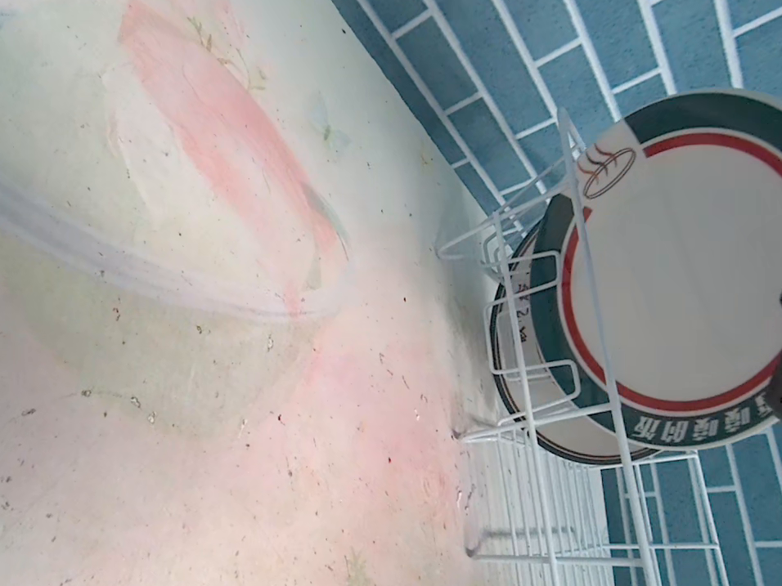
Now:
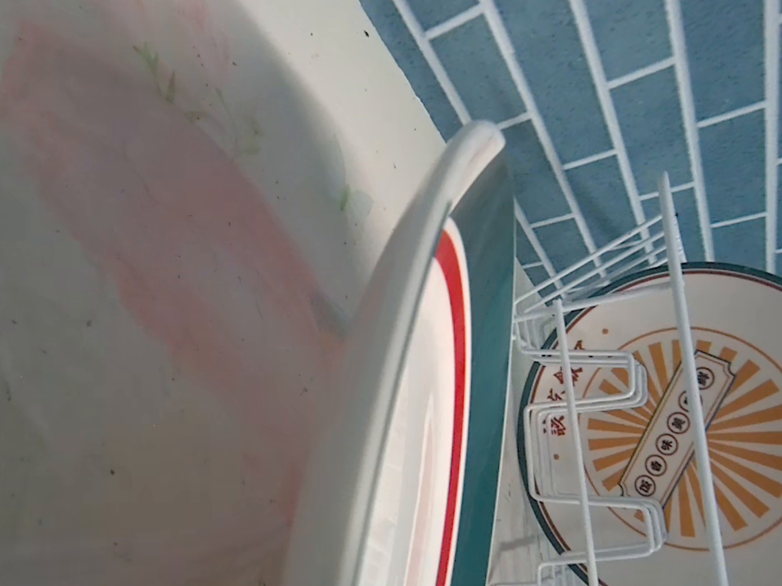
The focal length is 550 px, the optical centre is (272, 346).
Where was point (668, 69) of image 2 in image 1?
[577, 47]
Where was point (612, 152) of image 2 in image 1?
[551, 120]
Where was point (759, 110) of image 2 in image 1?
[656, 75]
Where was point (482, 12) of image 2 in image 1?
[431, 15]
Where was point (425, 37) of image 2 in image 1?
[392, 37]
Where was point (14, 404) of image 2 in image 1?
[131, 181]
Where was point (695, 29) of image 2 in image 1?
[589, 14]
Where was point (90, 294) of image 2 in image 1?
[167, 140]
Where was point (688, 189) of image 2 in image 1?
hidden
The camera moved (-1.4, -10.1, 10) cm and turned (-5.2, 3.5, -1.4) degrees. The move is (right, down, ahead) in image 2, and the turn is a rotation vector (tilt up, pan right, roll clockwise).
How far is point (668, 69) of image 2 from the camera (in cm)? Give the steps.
Match in image 1: (577, 47)
Lens distortion: small, but non-square pixels can throw off triangulation
Depth by eye: about 32.6 cm
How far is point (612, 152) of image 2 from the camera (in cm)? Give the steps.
Match in image 1: (551, 120)
Lens distortion: small, but non-square pixels can throw off triangulation
Depth by eye: about 38.6 cm
